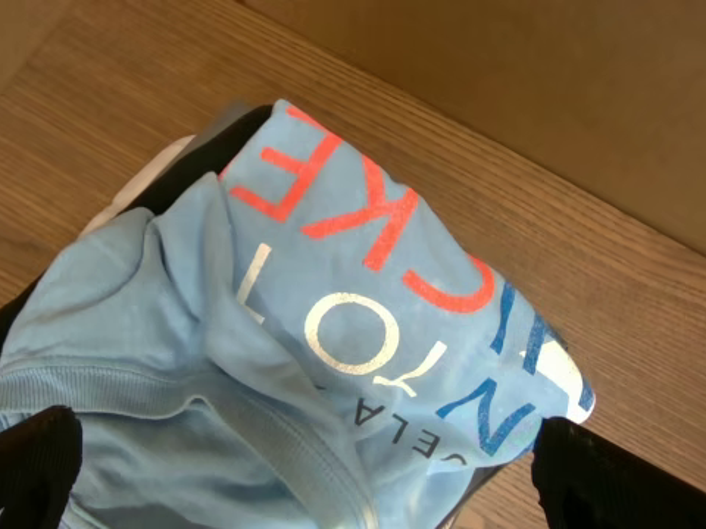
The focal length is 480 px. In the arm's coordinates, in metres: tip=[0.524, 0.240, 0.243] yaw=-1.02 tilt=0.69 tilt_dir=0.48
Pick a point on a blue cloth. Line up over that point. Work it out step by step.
Blue cloth: at (300, 365)
Spot straight below the gripper: (292, 407)
Offset right in the image ≈ 0.003 m
Offset up in the image ≈ 0.016 m
Image right, in the arm's axes = (cos(yaw), sin(yaw)) = (cos(-1.02), sin(-1.02)) = (0.523, -0.852)
Image up, in the arm's axes = (-sin(yaw), cos(yaw)) = (0.852, 0.523)
Move = offset right × image right + offset up × image up = 0.003 × (0.523, -0.852) + 0.016 × (0.852, 0.523) = (0.015, 0.006) m
New position = tip + move = (0.524, 0.240) + (0.015, 0.006) = (0.539, 0.246) m
Length of the move = √(0.015² + 0.006²) = 0.016 m
Lined up before moving (within 0.02 m)? 0.016 < 0.02, so yes
